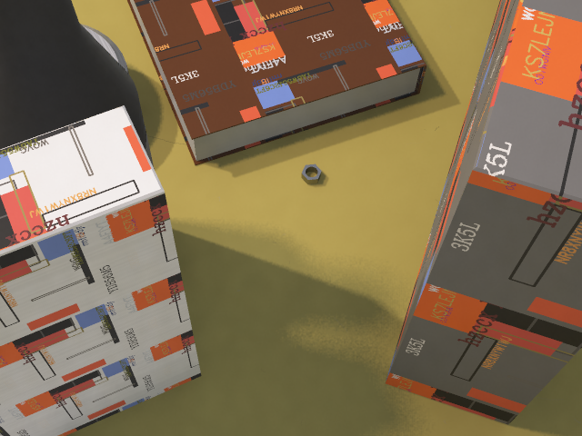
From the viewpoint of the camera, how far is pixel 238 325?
17.07 inches

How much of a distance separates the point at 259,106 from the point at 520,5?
0.690 feet

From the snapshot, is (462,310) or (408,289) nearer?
(462,310)

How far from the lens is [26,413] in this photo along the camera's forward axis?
360mm

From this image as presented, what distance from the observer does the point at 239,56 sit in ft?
1.576

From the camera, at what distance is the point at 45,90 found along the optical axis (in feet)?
0.944

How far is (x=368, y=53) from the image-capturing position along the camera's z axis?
1.588 ft

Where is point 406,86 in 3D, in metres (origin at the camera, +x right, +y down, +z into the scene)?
(0.066, -0.076, 0.497)

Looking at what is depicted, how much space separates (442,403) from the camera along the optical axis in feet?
1.370

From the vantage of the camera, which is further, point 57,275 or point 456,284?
point 456,284

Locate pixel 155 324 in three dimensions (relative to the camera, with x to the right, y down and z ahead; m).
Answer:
(-0.054, 0.042, 0.343)

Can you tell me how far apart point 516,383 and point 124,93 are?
20.1 cm

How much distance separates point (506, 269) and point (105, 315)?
0.144 meters

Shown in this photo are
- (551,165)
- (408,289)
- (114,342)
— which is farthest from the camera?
(408,289)

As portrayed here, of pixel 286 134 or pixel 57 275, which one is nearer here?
pixel 57 275

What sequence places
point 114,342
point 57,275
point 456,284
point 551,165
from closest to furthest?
point 551,165 → point 57,275 → point 456,284 → point 114,342

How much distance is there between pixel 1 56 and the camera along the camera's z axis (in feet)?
0.909

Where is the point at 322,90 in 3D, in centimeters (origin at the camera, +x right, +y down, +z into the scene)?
(1.7, -7.0, 47.1)

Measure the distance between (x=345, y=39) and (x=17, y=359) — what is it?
10.46 inches

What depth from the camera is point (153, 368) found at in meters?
0.382

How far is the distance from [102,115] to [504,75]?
12.5 centimetres

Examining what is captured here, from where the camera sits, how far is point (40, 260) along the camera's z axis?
0.263 m

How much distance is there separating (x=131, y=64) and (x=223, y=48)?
0.204 feet
